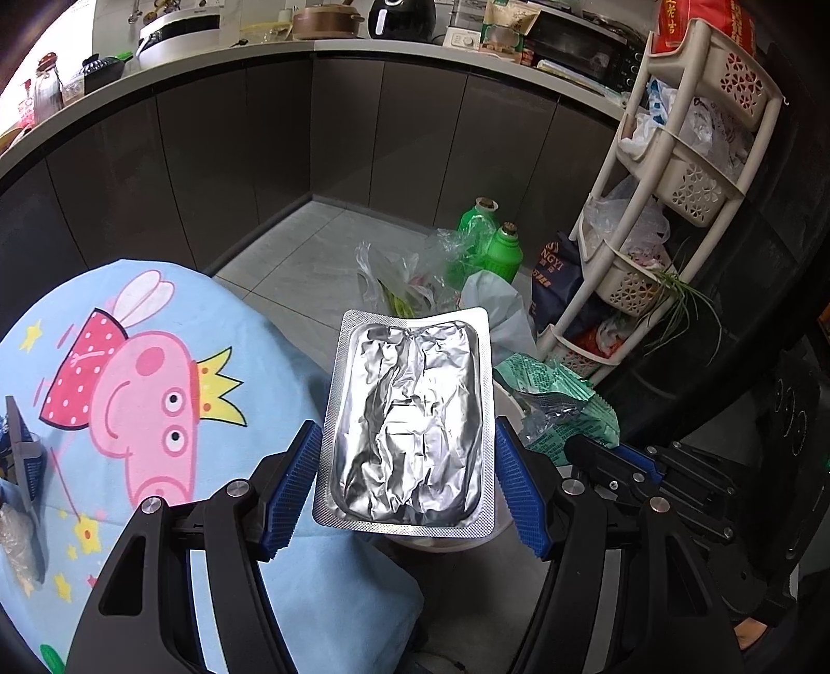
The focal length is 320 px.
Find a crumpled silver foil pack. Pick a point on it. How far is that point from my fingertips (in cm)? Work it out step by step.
Where the fingertips would meet: pixel (406, 432), depth ~ 13.1 cm
Crumpled silver foil pack: pixel (409, 416), depth ~ 11.5 cm
Ahead = object depth - fingertip depth = 11.5 - 13.1 = -1.6 cm
Right of the fingertips ~ 0.1 cm
Down from the fingertips ~ -1.0 cm
Straight-line distance = sqrt(ahead**2 + right**2 + down**2) = sqrt((-1.6)**2 + 0.1**2 + (-1.0)**2) = 1.9 cm
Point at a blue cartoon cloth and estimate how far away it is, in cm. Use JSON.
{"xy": [156, 364], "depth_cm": 18.4}
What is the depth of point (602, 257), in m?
0.562
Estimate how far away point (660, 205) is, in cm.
53.9
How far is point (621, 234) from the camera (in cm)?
49.9
